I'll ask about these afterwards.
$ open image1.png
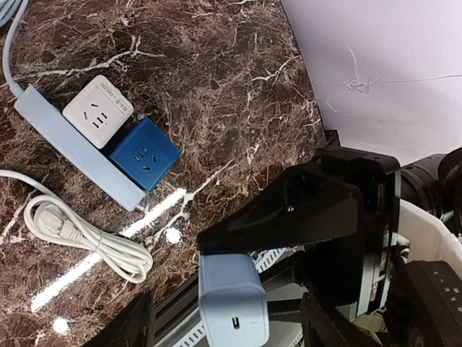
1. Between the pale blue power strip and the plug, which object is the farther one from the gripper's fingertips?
the pale blue power strip
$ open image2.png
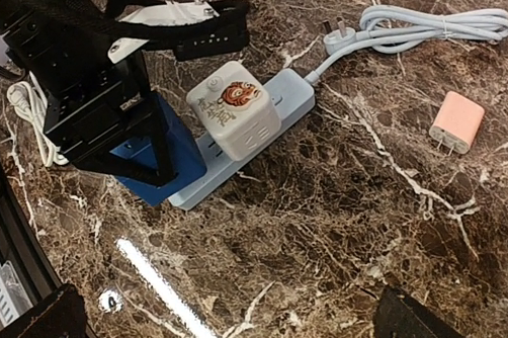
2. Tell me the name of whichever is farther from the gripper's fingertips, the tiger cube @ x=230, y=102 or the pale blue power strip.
the pale blue power strip
